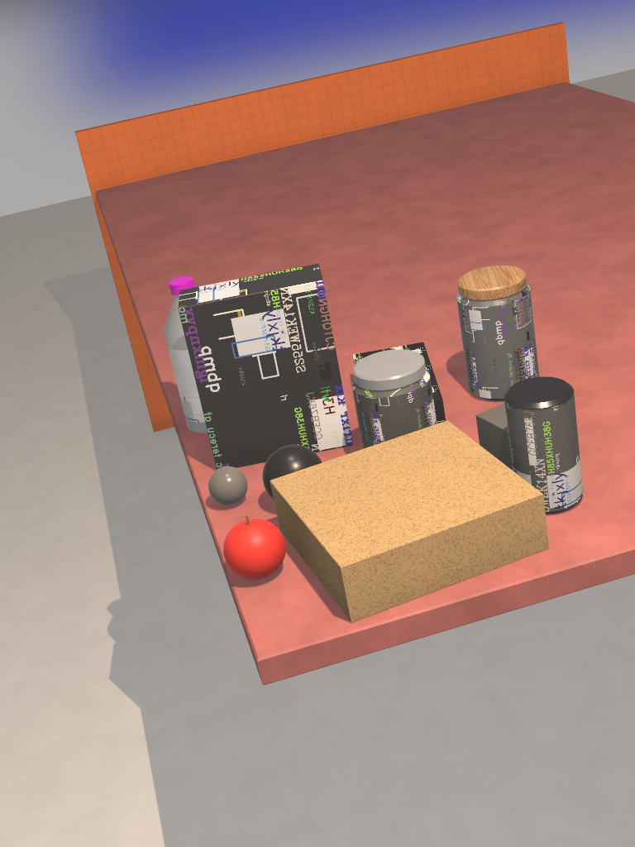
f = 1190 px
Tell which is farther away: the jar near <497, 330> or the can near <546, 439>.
jar
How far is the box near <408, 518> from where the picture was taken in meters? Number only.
1.09
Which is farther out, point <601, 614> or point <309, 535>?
point <601, 614>
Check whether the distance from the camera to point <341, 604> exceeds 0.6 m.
Yes
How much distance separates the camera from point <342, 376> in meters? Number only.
1.56
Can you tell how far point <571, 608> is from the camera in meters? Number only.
2.08
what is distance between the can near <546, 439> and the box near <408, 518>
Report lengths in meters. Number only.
0.16
